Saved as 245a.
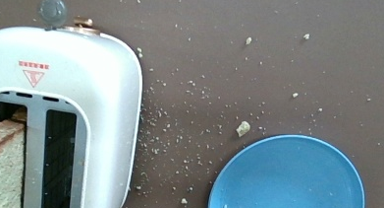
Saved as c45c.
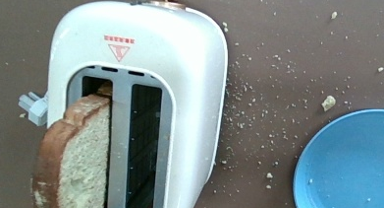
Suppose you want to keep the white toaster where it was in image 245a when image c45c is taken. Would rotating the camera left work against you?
Yes.
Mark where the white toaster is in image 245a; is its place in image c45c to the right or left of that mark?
Right.
